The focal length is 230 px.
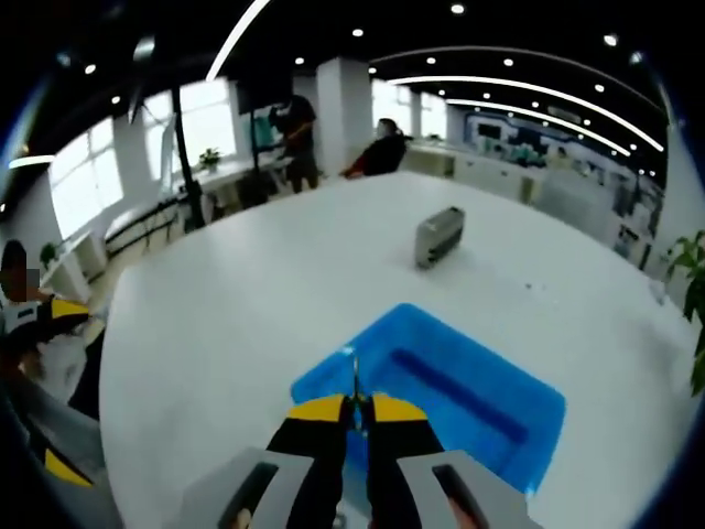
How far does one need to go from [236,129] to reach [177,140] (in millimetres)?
3312

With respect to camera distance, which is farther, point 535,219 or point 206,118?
point 206,118

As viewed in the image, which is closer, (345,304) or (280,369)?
(280,369)

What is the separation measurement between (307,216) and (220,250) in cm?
22.1

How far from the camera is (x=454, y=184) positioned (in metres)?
0.831

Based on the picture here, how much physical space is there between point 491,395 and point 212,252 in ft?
1.682

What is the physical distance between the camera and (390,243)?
0.412m

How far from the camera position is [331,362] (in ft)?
0.521

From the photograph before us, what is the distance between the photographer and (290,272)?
1.136 ft

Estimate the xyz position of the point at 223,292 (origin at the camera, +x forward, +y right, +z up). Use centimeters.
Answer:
(31.1, -19.7, -1.8)

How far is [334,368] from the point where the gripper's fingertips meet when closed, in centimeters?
3.9

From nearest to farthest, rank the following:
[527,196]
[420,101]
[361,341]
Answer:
[361,341]
[527,196]
[420,101]

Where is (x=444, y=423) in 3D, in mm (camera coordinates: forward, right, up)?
(155, 74, -117)

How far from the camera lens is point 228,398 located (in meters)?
0.178

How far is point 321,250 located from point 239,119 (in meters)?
3.890

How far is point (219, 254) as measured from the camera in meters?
0.411

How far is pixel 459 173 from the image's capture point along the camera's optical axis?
84.68 inches

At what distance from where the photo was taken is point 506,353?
208mm

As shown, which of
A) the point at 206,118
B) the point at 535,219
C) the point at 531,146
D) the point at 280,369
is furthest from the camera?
the point at 531,146

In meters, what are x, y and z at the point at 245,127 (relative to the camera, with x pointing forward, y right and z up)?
(1.280, -0.789, 1.105)

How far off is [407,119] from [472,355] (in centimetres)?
568.1

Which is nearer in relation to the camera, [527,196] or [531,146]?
[527,196]

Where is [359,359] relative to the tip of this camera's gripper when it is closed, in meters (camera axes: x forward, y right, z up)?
(0.055, 0.000, -0.002)

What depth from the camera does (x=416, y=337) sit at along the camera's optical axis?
0.199m

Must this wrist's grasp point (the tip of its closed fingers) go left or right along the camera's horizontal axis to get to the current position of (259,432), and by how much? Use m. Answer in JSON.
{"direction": "left", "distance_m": 0.084}

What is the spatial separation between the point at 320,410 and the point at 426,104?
20.784ft

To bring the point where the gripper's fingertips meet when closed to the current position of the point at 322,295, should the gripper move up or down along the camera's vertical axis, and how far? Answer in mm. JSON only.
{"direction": "up", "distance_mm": 42}
